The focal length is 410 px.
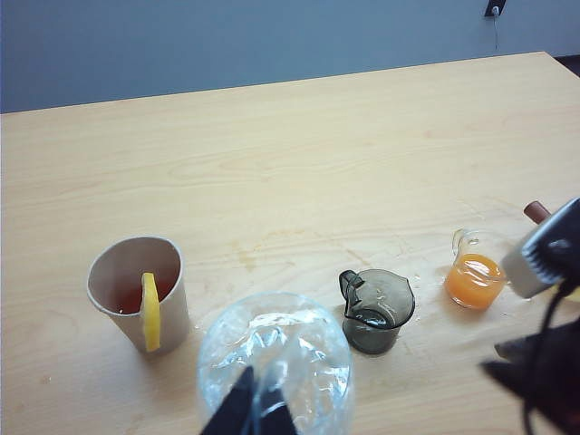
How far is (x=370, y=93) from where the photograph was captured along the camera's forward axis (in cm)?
68.3

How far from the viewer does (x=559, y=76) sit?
73.6cm

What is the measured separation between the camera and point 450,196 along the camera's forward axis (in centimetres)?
52.7

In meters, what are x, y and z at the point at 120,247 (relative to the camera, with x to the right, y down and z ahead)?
(-0.149, 0.025, 0.348)

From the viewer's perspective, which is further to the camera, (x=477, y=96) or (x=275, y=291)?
(x=477, y=96)

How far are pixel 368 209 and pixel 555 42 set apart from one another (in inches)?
89.40

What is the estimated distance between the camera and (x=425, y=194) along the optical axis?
527 millimetres

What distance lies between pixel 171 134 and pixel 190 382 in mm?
365

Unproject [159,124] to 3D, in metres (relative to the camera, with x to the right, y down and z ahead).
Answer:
(-0.205, -0.139, 0.611)

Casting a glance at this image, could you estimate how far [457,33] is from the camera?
188.0 centimetres

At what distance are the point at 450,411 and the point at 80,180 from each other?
0.49 meters

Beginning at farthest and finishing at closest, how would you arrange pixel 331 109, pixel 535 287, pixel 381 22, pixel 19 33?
pixel 381 22 > pixel 19 33 > pixel 331 109 > pixel 535 287

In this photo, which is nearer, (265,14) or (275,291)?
(275,291)

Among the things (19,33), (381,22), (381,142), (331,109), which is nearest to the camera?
(381,142)

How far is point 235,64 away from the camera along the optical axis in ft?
5.17

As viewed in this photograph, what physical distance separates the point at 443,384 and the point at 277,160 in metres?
0.34

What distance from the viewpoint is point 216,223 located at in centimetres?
48.5

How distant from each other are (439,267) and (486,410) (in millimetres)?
147

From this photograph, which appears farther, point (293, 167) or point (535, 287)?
point (293, 167)

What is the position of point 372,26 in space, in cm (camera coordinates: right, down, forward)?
(30.5, -77.8, 167.5)

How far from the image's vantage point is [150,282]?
29.0cm

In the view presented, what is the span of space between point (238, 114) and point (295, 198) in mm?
199

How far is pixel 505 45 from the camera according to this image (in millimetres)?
2057
